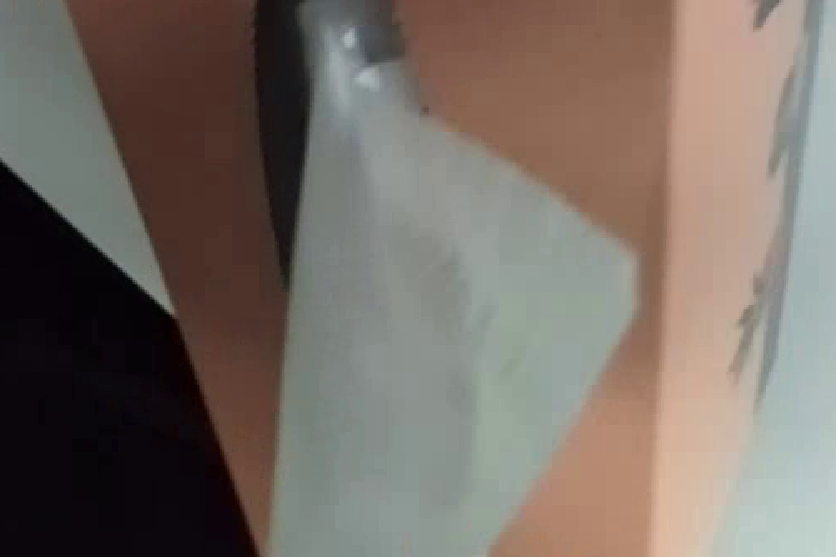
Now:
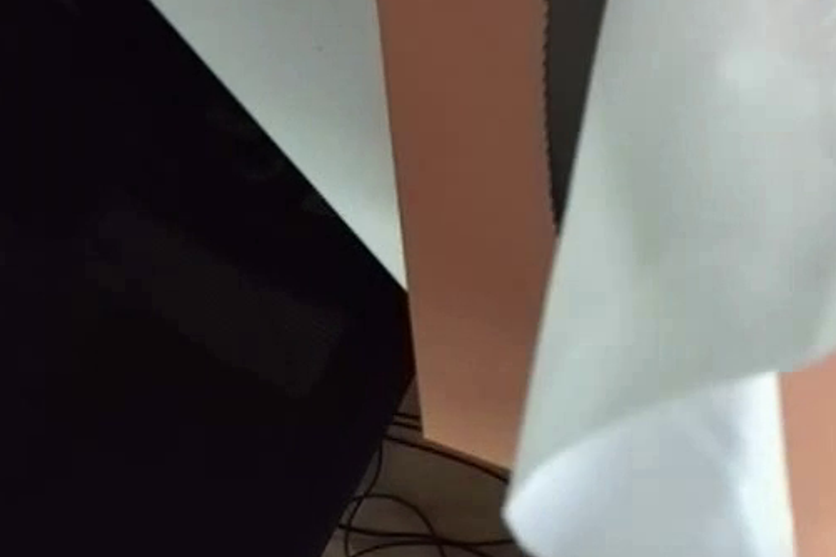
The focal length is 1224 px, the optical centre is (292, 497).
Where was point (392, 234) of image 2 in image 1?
hidden
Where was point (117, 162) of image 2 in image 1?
[20, 259]
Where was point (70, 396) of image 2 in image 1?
out of view
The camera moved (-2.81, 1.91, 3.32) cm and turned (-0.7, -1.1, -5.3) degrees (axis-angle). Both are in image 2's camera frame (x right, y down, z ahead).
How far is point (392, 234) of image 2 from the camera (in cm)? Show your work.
Match in image 1: hidden, so can't triangulate
Depth: about 45.4 cm
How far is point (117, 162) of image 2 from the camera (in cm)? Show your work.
Match in image 1: (20, 259)
Lens distortion: small
Corrected for the turn = (20, 259) rotated by (0.7, 1.1, 5.3) degrees = (68, 221)
Shift in y = 221 - 162 = 59 px
Pixels from centre = 221 - 497 = -276 px
Depth = (focal length * move down - pixels from centre * move ahead) / shift = (1224 * 1.91 - (-276) * 3.32) / 59 = (2337.84 - (-916.32)) / 59 = 3254.16 / 59 = 55.2 cm
